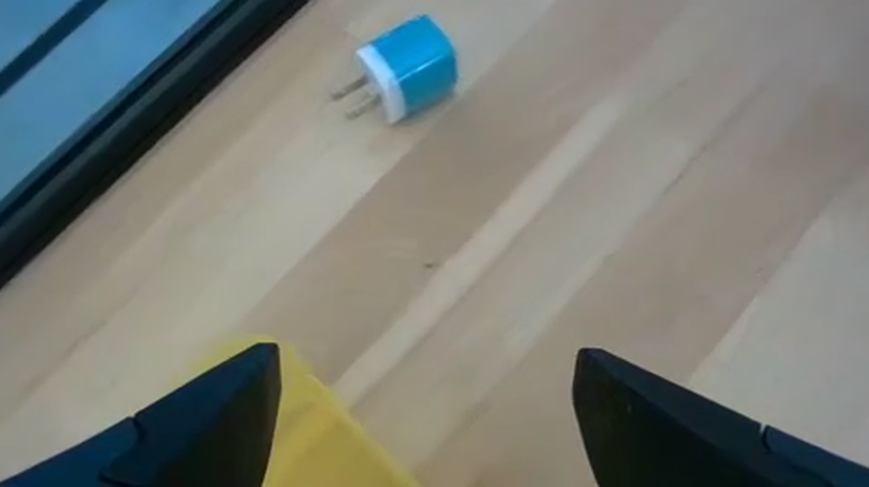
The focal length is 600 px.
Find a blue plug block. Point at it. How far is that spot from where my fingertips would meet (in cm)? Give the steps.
Where the fingertips would meet: pixel (424, 372), depth ≈ 11.0 cm
Blue plug block: pixel (406, 71), depth ≈ 24.3 cm
Ahead = object depth - fingertip depth = 24.3 - 11.0 = 13.3 cm
Right of the fingertips ≈ 0.5 cm
Down from the fingertips ≈ -9.9 cm
Total distance = √(ahead² + right² + down²) = √(13.3² + 0.5² + (-9.9)²) = 16.6 cm
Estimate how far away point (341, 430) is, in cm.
22.5
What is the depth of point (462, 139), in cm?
26.0
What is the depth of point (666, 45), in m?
0.260
